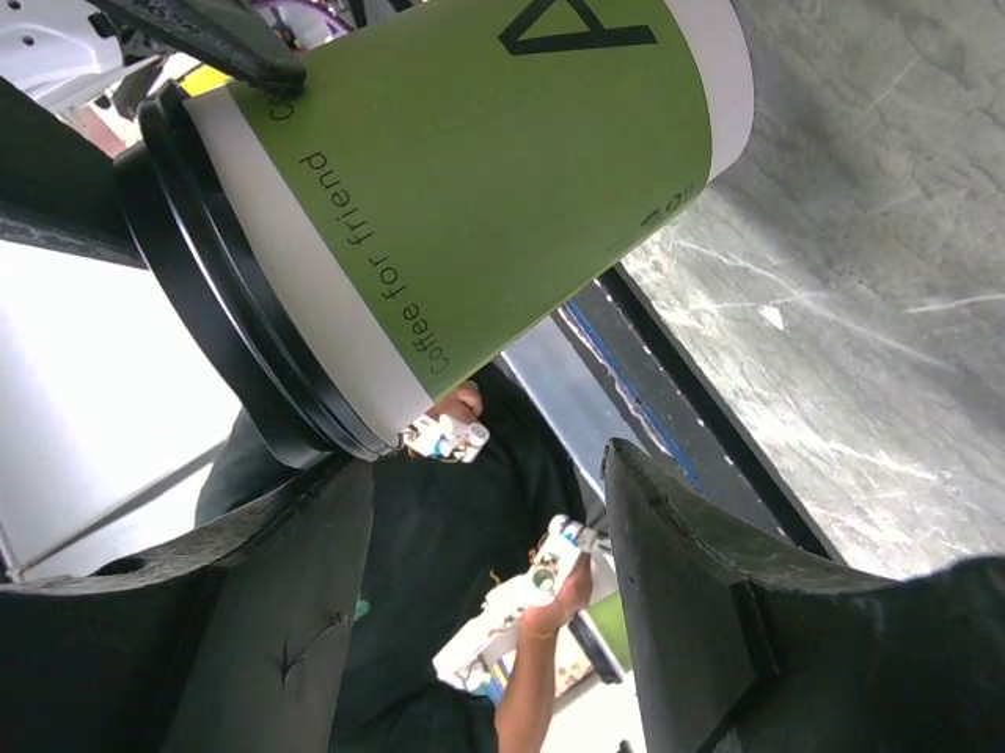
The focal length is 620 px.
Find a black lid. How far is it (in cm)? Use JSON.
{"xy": [190, 239], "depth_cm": 10.2}
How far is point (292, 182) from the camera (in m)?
0.105
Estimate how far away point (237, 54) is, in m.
0.097
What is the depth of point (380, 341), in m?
0.111
